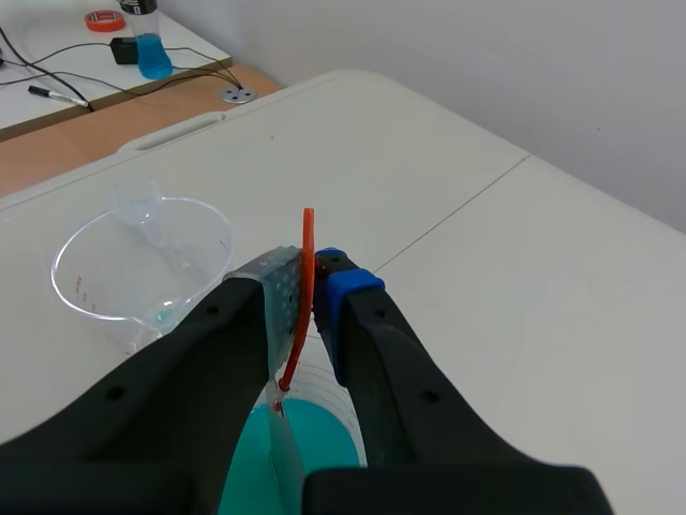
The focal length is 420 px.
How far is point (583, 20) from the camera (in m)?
0.48
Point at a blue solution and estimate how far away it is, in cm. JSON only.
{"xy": [153, 59], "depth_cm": 89.1}
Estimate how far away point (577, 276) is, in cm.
36.1
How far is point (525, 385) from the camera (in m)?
0.29
